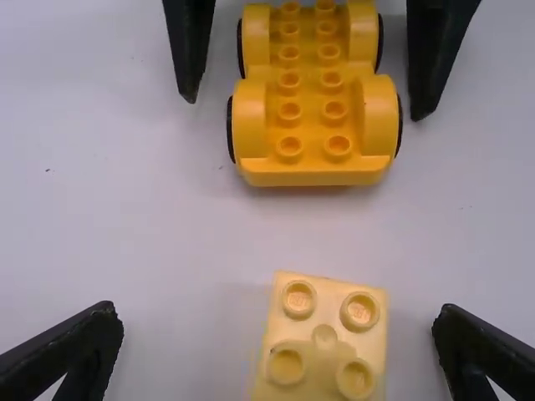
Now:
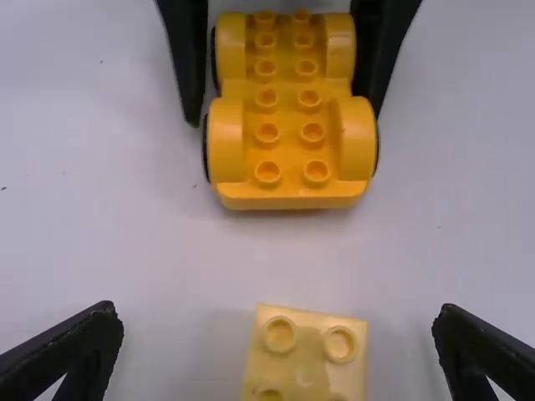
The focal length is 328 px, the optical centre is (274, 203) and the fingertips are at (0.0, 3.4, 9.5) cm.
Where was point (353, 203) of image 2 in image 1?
[376, 180]
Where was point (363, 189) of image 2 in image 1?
[386, 163]
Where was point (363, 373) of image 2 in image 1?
[384, 340]
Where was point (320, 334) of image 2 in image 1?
[340, 299]
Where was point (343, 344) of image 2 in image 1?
[362, 311]
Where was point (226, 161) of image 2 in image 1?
[248, 137]
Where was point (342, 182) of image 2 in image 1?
[364, 157]
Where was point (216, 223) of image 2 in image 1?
[238, 202]
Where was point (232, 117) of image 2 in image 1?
[254, 96]
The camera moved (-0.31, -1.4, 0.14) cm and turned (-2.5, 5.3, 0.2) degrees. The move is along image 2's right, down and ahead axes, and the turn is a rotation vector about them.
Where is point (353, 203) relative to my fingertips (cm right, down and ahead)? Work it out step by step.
Match in image 1: (376, 180)
Lens distortion: small
Without the rotation = (376, 180) rotated by (2.5, -5.3, -0.2) degrees = (344, 166)
Parallax in y = 166 - 203 = -37 px
Pixels from centre = 166 - 203 = -37 px
Depth = (focal length · move down - pixels from centre · move ahead) / parallax = (328 · (-1.4) - (-37) · 0.14) / (-37) = (-459.2 - (-5.18)) / (-37) = -454.02 / (-37) = 12.3 cm
Right of the camera = (x - centre x) · depth / focal length = (353 - 274) · 12.3 / 328 = 3.0 cm
Down from the camera = (y - centre y) · depth / focal length = (203 - 203) · 12.3 / 328 = 0.0 cm
Offset = (right, down, depth) - fingertips = (3.0, 0.0, 12.3) - (0.0, 3.4, 9.5) = (3.0, -3.4, 2.8) cm
Would the fingertips close on that exact spot? no
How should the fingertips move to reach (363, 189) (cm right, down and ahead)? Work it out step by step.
Match in image 1: (386, 163)
Lens distortion: small
Without the rotation = (386, 163) rotated by (2.5, -5.3, -0.2) degrees = (353, 149)
Parallax in y = 149 - 189 = -40 px
Pixels from centre = 149 - 203 = -54 px
Depth = (focal length · move down - pixels from centre · move ahead) / parallax = (328 · (-1.4) - (-54) · 0.14) / (-40) = (-459.2 - (-7.56)) / (-40) = -451.64 / (-40) = 11.3 cm
Right of the camera = (x - centre x) · depth / focal length = (363 - 274) · 11.3 / 328 = 3.1 cm
Down from the camera = (y - centre y) · depth / focal length = (189 - 203) · 11.3 / 328 = -0.5 cm
Offset = (right, down, depth) - fingertips = (3.1, -0.5, 11.3) - (0.0, 3.4, 9.5) = (3.1, -3.9, 1.8) cm
Would the fingertips close on that exact spot? no
